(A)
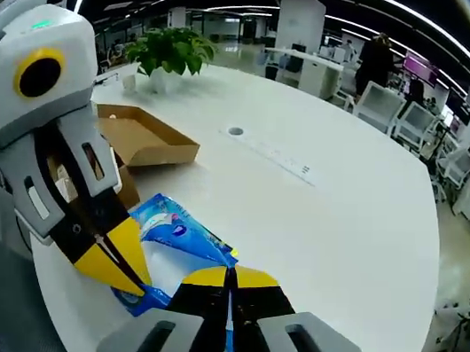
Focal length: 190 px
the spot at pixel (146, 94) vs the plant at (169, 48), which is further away The spot at pixel (146, 94) sits farther back.
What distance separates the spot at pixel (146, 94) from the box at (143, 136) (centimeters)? I get 43.5 centimeters.
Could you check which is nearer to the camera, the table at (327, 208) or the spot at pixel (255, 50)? The table at (327, 208) is nearer the lens.
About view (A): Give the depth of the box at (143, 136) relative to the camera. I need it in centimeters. The box at (143, 136) sits about 41.0 centimeters away.
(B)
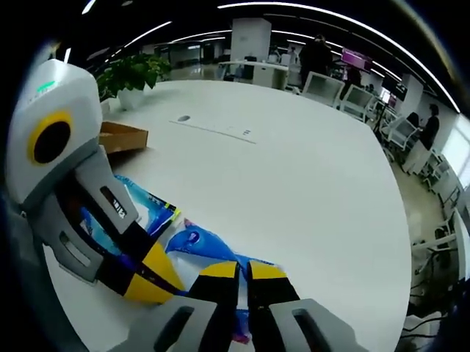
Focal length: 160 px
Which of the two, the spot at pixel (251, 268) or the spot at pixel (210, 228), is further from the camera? The spot at pixel (210, 228) is the more distant one.
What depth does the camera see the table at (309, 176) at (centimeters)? Roughly 28.6 centimeters.
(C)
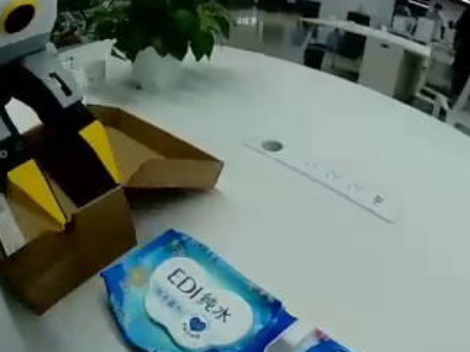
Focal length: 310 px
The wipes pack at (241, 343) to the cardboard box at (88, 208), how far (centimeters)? They're about 19.5 centimeters apart.
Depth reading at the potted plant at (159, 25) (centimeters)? Approximately 68.2 centimeters.
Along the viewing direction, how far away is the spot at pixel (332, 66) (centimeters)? The depth is 416.8 centimeters.
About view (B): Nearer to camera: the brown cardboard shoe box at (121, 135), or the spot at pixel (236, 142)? The brown cardboard shoe box at (121, 135) is closest.
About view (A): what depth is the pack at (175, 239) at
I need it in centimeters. Close to 13.8 centimeters.
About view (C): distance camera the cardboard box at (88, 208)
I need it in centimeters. The camera is 28.2 centimeters from the cardboard box at (88, 208).
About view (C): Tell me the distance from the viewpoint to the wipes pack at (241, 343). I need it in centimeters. I'd say 23.1 centimeters.
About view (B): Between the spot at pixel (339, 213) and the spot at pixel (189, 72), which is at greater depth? Farther: the spot at pixel (189, 72)
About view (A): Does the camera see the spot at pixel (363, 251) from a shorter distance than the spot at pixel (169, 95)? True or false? True.
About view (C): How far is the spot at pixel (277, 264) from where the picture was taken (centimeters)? 34.3 centimeters.
